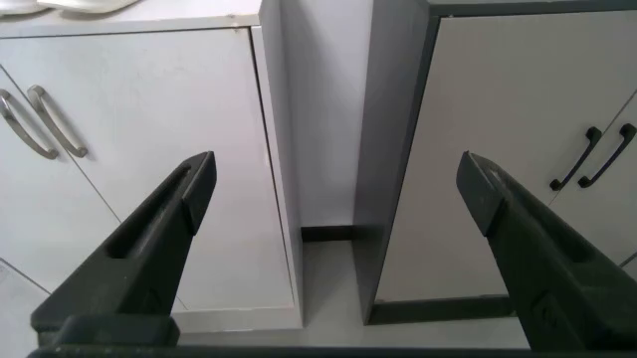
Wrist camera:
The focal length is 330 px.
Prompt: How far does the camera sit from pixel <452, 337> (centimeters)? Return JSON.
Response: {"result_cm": 90.6}

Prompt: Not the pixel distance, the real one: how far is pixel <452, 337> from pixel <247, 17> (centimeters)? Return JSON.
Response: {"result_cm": 95.2}

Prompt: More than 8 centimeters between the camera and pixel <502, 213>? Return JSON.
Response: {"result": true}

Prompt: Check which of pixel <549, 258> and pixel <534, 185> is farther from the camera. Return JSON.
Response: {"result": "pixel <534, 185>"}

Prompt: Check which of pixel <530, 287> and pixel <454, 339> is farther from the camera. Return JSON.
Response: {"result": "pixel <454, 339>"}

